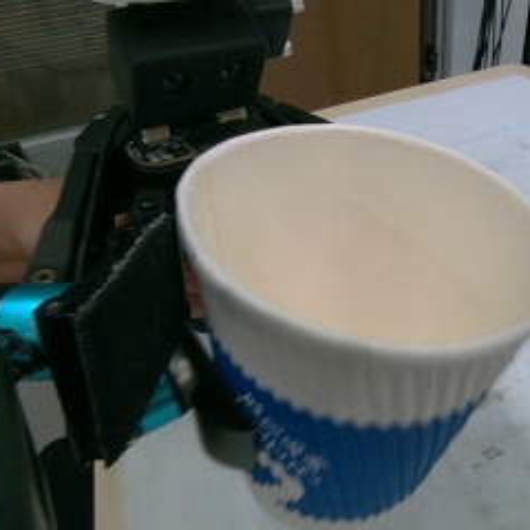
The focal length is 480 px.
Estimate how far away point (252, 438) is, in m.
0.104
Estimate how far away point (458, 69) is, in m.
2.007
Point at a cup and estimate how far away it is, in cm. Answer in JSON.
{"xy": [374, 257], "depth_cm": 14.2}
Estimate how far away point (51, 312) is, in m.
0.065
